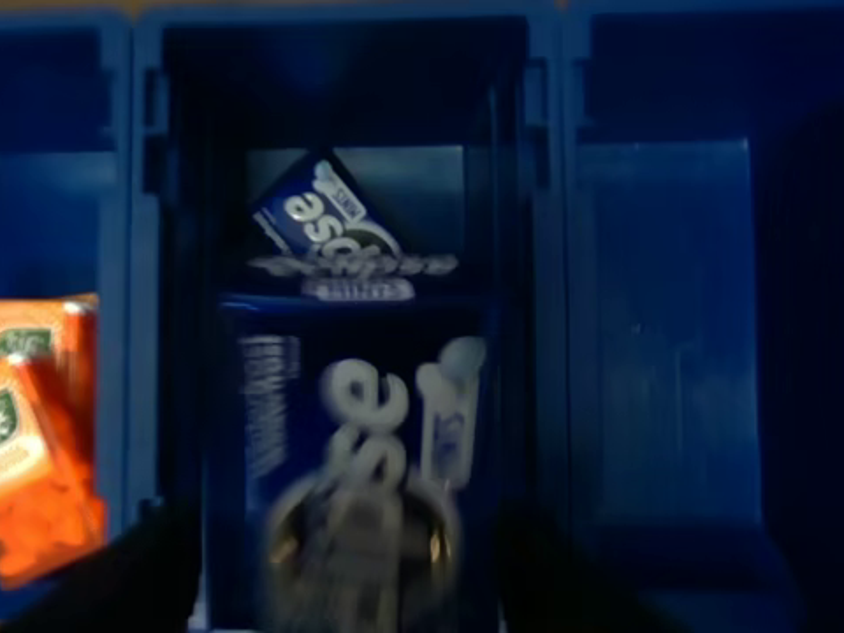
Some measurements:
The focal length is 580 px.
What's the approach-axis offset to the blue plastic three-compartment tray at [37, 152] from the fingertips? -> 138 mm
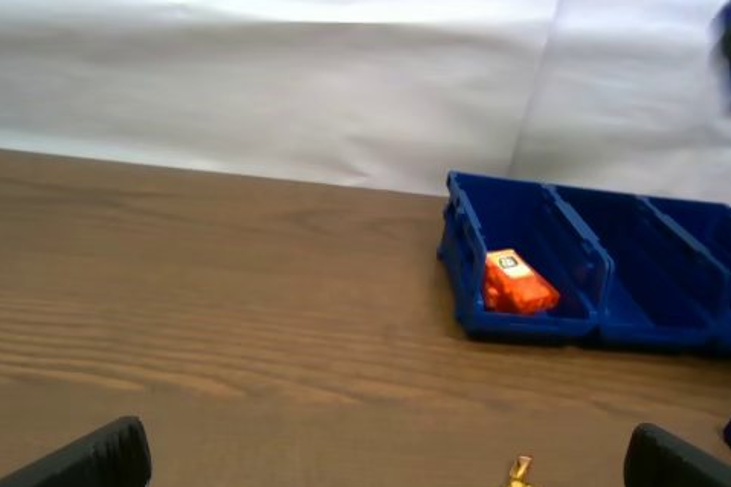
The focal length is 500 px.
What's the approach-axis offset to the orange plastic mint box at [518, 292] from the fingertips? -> 273 mm
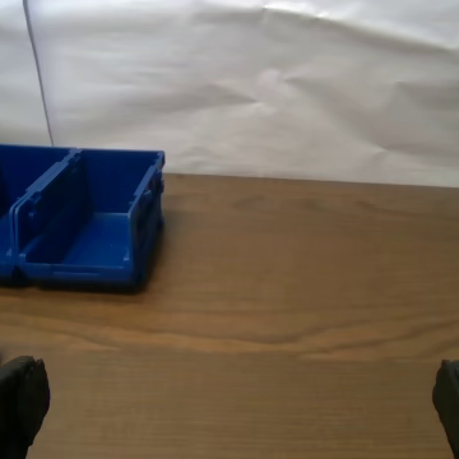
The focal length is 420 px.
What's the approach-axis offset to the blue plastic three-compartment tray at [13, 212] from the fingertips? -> 232 mm
